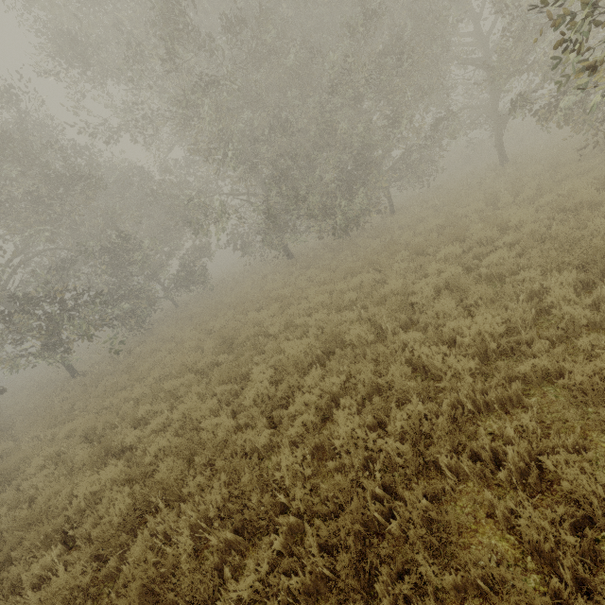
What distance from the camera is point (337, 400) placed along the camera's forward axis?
558 centimetres

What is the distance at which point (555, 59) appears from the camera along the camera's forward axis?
477 cm

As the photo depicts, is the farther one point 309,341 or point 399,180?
point 399,180

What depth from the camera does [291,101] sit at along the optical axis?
13.4 meters

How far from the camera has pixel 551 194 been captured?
942 cm

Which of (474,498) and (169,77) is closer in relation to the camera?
(474,498)

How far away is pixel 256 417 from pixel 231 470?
4.05 ft

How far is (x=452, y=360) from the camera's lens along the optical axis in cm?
445

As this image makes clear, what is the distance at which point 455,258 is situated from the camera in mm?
8461

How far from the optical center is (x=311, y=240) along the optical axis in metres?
24.0

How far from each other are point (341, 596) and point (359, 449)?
1.86m

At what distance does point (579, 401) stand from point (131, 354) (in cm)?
1628

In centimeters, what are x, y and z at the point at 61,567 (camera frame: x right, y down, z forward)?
(-328, 361, 412)

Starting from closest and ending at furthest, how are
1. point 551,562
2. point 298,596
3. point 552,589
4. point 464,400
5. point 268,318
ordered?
point 552,589, point 551,562, point 298,596, point 464,400, point 268,318

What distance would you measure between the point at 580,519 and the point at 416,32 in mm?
17064

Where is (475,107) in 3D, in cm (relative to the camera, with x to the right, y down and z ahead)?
(945, -1064, 1648)

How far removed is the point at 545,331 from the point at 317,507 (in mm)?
4155

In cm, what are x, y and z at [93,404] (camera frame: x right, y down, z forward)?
(-771, 374, 1114)

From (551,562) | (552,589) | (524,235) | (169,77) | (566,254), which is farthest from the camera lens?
(169,77)

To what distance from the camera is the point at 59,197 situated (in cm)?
1301

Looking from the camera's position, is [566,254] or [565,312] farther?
[566,254]

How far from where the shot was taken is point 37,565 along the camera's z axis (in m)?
4.69

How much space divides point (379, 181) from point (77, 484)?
15.8 metres
